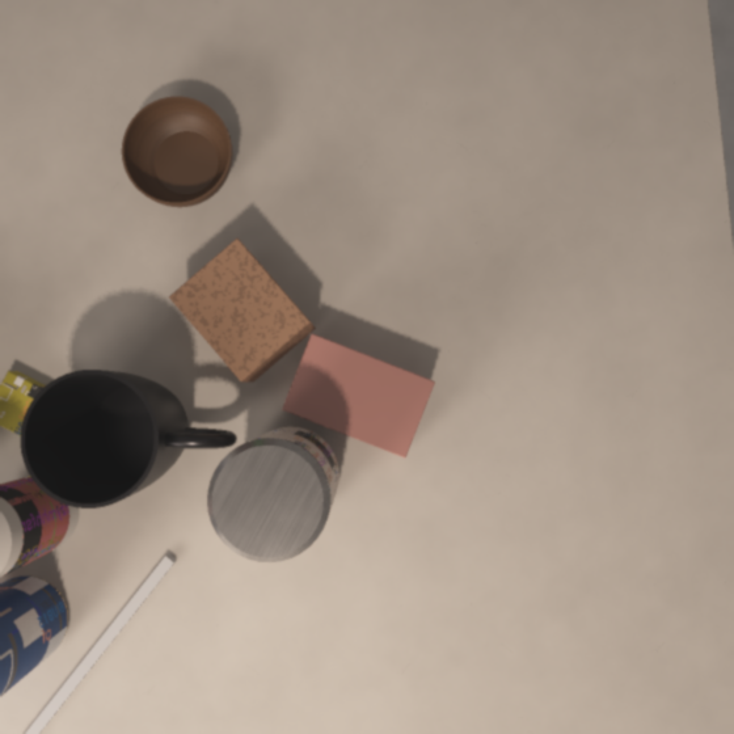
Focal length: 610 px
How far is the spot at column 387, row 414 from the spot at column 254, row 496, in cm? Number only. 11.7
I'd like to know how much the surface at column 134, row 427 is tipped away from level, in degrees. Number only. 0
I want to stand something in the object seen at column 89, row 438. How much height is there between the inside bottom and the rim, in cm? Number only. 8.3
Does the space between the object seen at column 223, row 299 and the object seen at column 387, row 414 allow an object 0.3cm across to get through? Yep
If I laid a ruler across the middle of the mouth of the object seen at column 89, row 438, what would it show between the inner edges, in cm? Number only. 8.2
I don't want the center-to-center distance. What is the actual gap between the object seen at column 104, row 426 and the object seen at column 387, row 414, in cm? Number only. 3.6
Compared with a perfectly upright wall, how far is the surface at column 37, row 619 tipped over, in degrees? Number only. 0
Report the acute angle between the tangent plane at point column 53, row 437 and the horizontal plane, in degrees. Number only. 88
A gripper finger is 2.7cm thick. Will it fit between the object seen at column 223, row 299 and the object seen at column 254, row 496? Yep
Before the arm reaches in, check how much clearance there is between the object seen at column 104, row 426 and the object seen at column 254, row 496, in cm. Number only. 0.7
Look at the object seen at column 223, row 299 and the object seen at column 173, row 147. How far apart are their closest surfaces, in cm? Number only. 4.4
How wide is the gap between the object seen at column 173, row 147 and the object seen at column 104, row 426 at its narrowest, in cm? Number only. 12.7
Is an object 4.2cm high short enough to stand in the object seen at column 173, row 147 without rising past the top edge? Nope
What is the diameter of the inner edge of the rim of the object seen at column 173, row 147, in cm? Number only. 7.8
